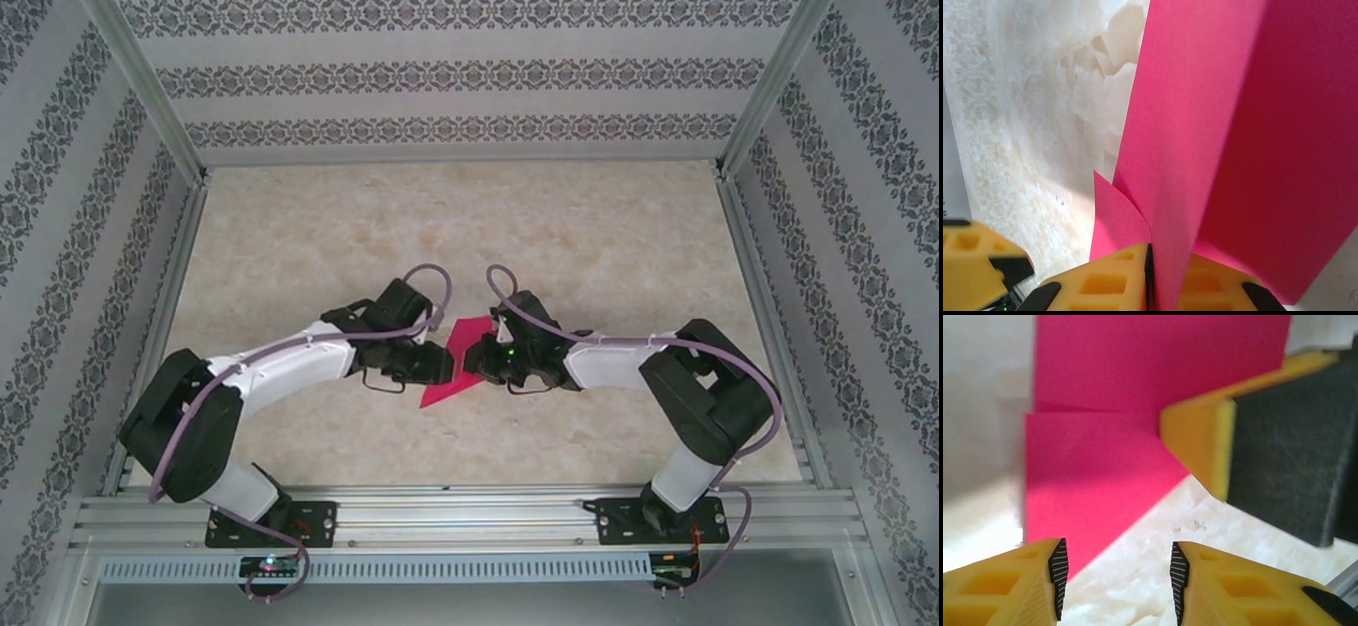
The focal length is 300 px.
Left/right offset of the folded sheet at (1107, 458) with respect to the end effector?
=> 0.2 inches left
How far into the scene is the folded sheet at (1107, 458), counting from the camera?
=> 5.6 inches
